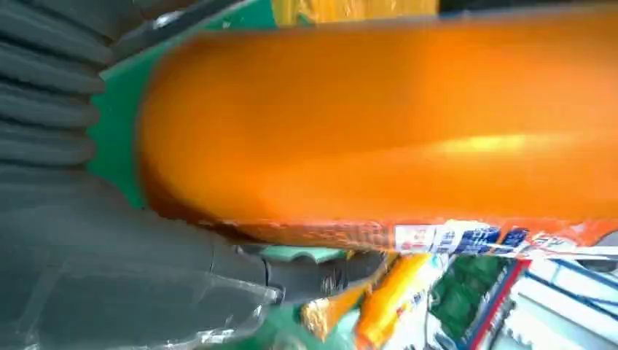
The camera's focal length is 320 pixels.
For this image, determine the depth of the spot at pixel <470, 320>.
=> 2.767 m
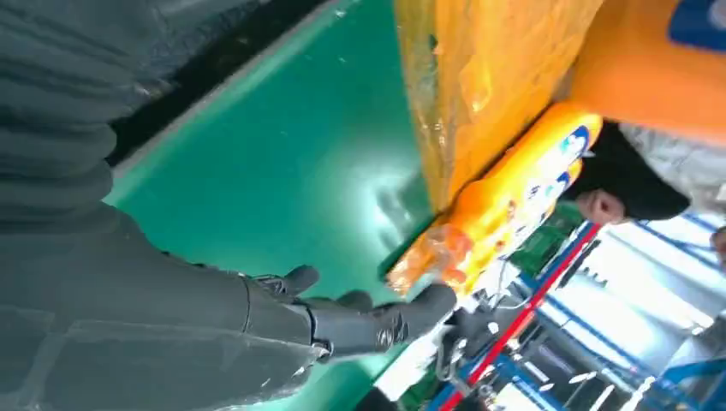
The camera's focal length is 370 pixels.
For this image, determine the depth of the spot at pixel <569, 217>.
=> 3.093 m
